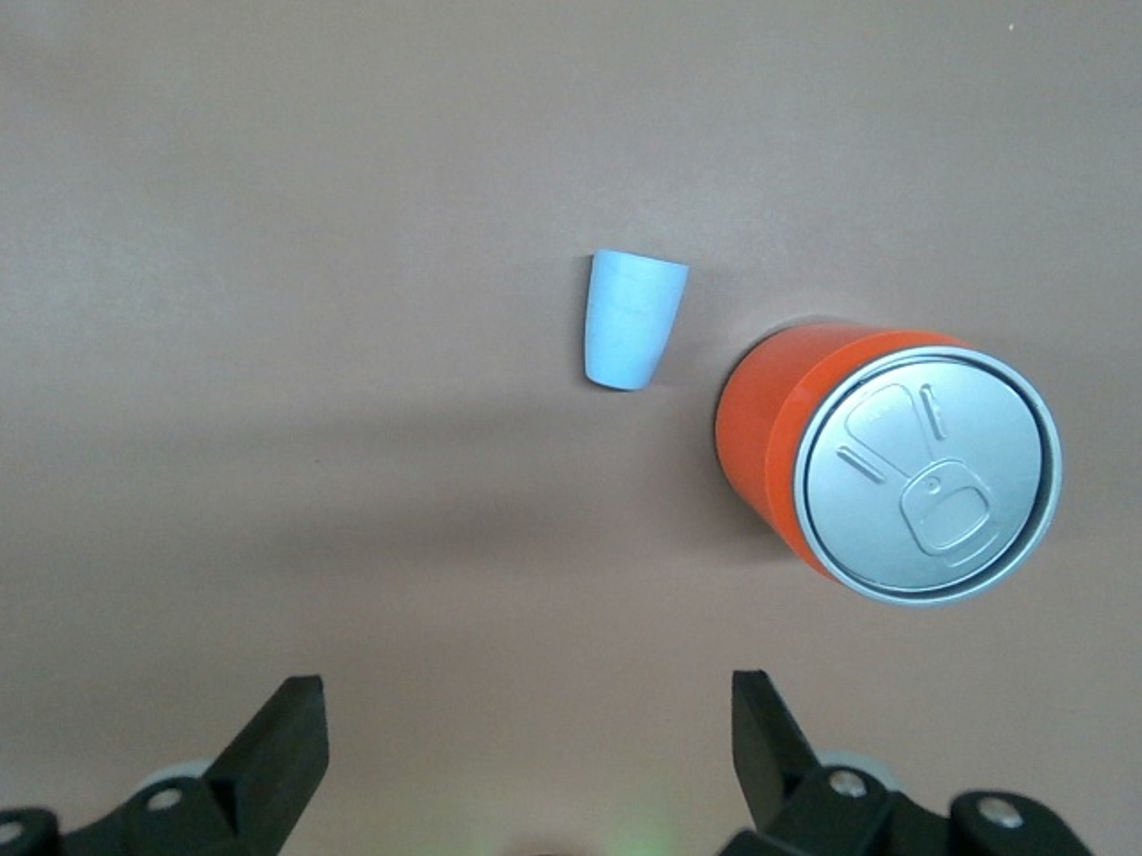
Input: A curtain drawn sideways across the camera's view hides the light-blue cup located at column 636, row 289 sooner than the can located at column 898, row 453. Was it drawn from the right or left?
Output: left
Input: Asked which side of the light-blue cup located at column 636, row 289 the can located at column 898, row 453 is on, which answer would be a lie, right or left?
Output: left
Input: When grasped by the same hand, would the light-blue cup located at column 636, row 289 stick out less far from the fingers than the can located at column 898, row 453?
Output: yes
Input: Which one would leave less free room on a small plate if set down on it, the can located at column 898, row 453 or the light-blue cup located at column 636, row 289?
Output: the can
